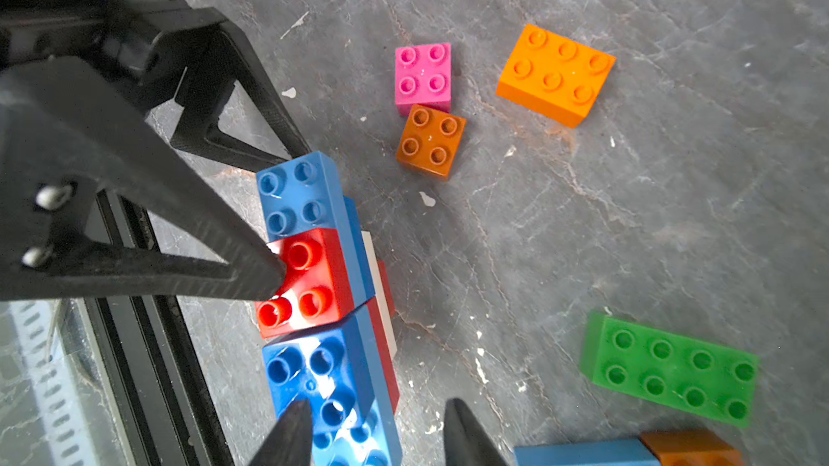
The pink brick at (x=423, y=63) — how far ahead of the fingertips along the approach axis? About 15.0 cm.
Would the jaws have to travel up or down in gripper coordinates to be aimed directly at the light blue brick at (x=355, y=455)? Down.
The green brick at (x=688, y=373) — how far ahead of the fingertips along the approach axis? About 5.2 cm.
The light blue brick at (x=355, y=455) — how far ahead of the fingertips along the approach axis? About 1.7 cm.
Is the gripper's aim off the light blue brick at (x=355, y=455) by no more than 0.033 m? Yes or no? No.
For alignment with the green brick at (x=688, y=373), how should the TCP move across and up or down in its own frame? Right: 14.5 cm; down: 4.2 cm.
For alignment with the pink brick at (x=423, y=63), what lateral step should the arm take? Right: 2.6 cm.
